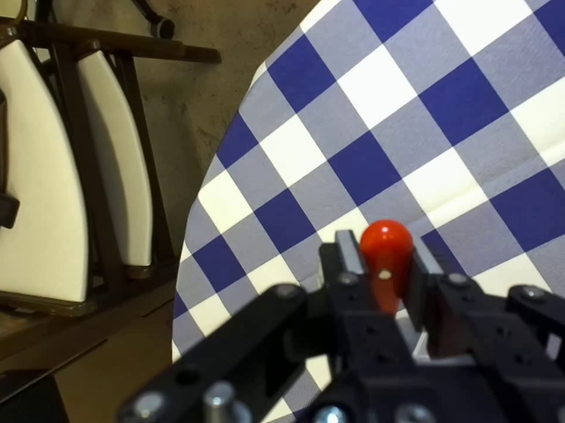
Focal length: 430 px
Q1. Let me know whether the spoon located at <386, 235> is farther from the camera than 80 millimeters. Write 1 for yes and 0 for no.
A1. 1

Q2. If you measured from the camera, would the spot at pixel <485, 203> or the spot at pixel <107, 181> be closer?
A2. Pretty sure it's the spot at pixel <485, 203>.

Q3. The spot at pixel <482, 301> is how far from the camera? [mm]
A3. Somewhere near 118 millimeters.

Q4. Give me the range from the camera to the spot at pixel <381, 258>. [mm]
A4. The spot at pixel <381, 258> sits about 151 millimeters away.

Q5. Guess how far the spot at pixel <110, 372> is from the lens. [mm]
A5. Roughly 978 millimeters from the viewpoint.

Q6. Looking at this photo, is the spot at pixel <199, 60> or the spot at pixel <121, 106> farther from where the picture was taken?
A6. The spot at pixel <199, 60> is farther.

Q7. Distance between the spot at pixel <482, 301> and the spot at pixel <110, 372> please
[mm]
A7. Estimated: 1022 millimeters.

